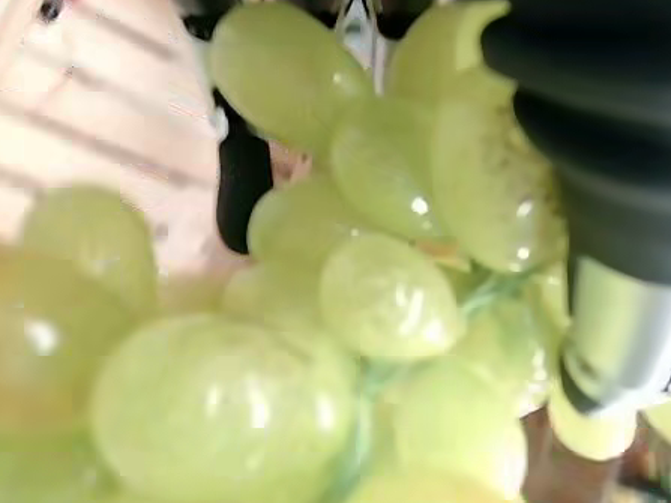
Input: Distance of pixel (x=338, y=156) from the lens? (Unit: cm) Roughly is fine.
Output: ~9 cm
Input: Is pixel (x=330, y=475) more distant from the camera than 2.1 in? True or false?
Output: true
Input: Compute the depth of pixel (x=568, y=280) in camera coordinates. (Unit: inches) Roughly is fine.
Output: ~3 in
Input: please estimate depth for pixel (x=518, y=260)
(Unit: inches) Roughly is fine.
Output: ~3 in
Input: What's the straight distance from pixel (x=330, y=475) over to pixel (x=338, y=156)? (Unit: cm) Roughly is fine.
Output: ~5 cm
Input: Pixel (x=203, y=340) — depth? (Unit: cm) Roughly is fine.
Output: ~7 cm
